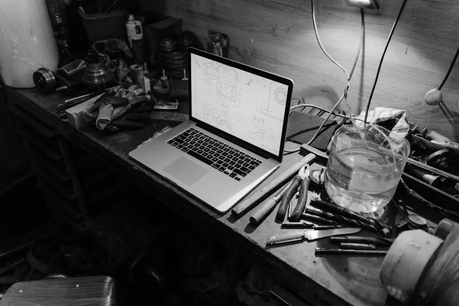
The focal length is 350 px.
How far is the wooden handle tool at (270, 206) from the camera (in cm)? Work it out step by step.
Edges: (290, 181), (251, 224)
Real span across the line of sight: about 15.7 cm
Apparent span = sqrt((290 - 251)^2 + (224 - 181)^2) = 58 px
Distance = focal length * real span / apparent span = 350 * 15.7 / 58 = 94.7 cm
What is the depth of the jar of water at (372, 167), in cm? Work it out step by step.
Edges: (378, 125), (347, 209)
Real span across the line of sight: about 24.9 cm
Apparent span = sqrt((378 - 347)^2 + (209 - 125)^2) = 90 px
Distance = focal length * real span / apparent span = 350 * 24.9 / 90 = 96.8 cm
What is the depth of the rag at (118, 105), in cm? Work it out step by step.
Edges: (82, 114), (155, 102)
Real span across the line of sight: about 27.3 cm
Apparent span = sqrt((155 - 82)^2 + (114 - 102)^2) = 74 px
Distance = focal length * real span / apparent span = 350 * 27.3 / 74 = 129.1 cm
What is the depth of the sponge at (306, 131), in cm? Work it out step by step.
Edges: (287, 124), (332, 135)
Real span across the line of sight: about 16.8 cm
Apparent span = sqrt((332 - 287)^2 + (135 - 124)^2) = 46 px
Distance = focal length * real span / apparent span = 350 * 16.8 / 46 = 127.8 cm
